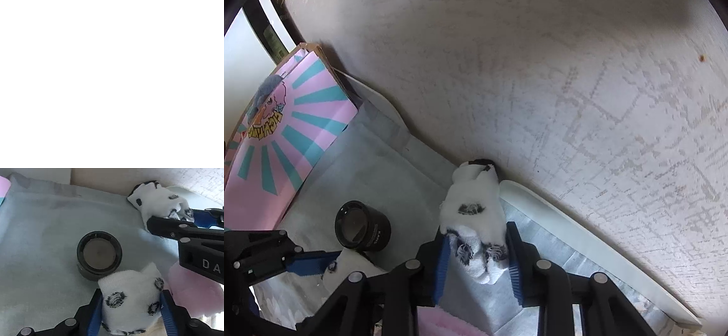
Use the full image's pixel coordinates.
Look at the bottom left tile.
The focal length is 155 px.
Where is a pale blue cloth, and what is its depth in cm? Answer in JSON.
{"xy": [37, 231], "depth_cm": 13.8}
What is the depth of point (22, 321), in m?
0.110
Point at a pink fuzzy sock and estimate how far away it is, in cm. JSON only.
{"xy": [196, 294], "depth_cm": 12.2}
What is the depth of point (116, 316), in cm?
10.7
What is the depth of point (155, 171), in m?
0.173
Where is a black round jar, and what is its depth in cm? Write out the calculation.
Pixel: (99, 255)
Edges: (77, 265), (119, 243)
Apparent size = sqrt((119 - 77)**2 + (265 - 243)**2) = 47 px
Real size ~ 4.2 cm
Depth = focal length * real size / apparent size = 155 * 4.2 / 47 = 13.9 cm
